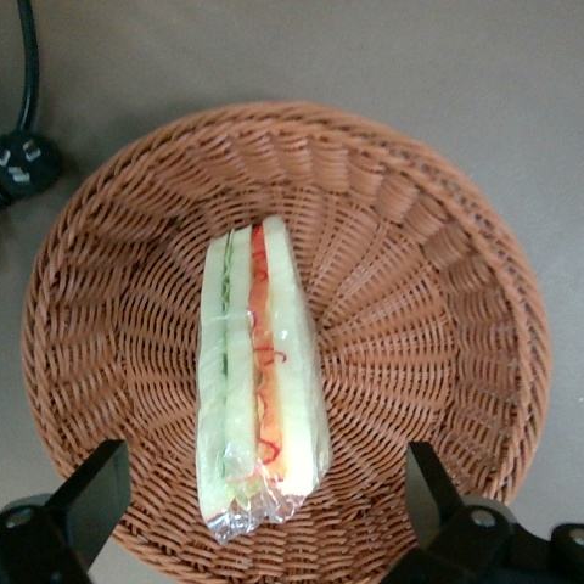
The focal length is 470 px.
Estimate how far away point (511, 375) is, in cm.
24.8
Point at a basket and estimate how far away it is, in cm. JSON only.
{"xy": [436, 256], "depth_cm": 27.0}
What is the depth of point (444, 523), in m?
0.11
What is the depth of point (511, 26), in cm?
26.2
